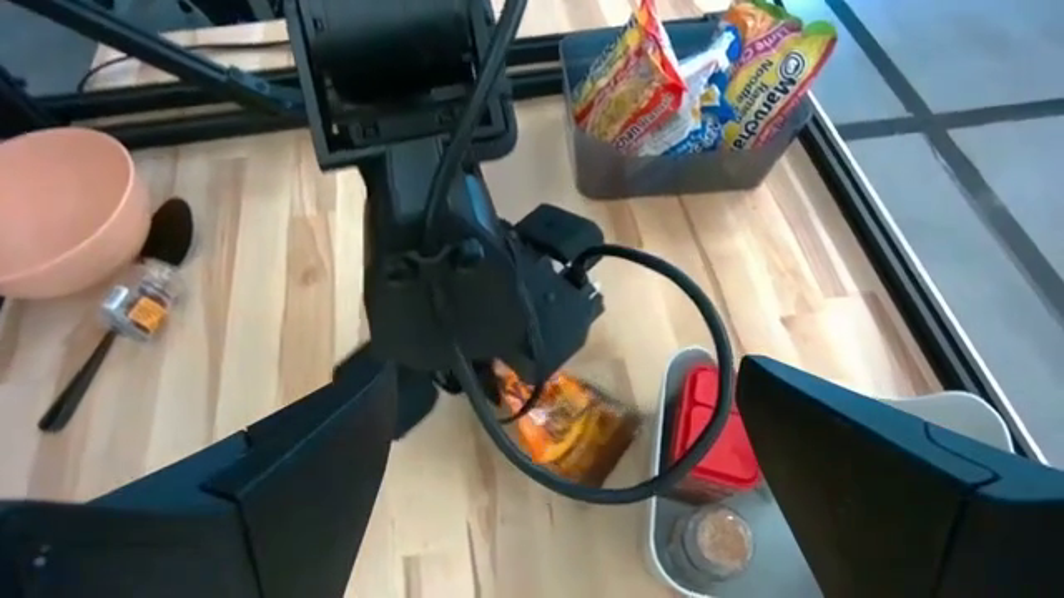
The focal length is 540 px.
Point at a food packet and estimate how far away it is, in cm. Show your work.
Location: (629, 90)
Edges: (595, 137), (669, 42)
Span in pixels = sqrt((669 - 595)^2 + (137 - 42)^2) = 120 px
Physical span: about 9.2 cm
Distance = focal length * physical span / span in pixels = 540 * 9.2 / 120 = 41.4 cm
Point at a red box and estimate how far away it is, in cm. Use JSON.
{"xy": [725, 474], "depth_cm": 28.9}
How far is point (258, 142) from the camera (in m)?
0.54
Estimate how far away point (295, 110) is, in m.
0.53
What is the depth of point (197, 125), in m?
0.53
